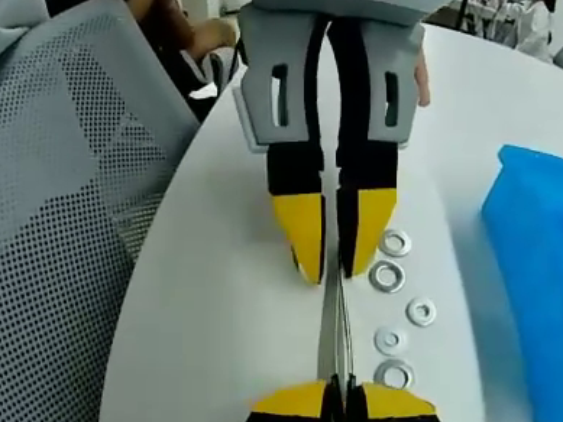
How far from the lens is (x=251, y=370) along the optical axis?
12.7cm

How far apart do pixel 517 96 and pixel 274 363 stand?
0.468m

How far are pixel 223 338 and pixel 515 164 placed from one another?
7.76 inches

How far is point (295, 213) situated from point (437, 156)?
15.6 centimetres

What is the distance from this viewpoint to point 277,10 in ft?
0.357

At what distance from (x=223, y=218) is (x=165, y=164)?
0.107m

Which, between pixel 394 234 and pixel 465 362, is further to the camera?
pixel 394 234

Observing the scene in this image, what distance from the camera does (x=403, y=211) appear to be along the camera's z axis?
0.607 ft

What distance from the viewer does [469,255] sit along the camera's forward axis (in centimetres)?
15.8

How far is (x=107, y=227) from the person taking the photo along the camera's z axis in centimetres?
20.8

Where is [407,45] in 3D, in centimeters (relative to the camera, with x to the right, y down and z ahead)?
(5.4, -8.1, 12.1)

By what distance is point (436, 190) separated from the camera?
197 millimetres

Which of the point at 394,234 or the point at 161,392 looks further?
the point at 394,234

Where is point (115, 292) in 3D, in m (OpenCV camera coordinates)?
(-0.130, 0.056, 0.203)

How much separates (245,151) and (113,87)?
12.8 cm

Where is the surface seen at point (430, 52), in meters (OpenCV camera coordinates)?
(0.230, -0.275, 0.418)

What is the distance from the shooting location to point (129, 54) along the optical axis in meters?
0.207

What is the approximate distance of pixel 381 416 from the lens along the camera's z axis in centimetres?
7.1

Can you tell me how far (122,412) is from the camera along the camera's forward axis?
113 mm

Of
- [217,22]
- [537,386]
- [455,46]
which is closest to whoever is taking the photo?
[537,386]

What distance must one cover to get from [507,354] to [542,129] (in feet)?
1.028

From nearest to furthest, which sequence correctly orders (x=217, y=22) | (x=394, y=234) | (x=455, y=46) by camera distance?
(x=394, y=234) < (x=455, y=46) < (x=217, y=22)

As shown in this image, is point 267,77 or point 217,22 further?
point 217,22
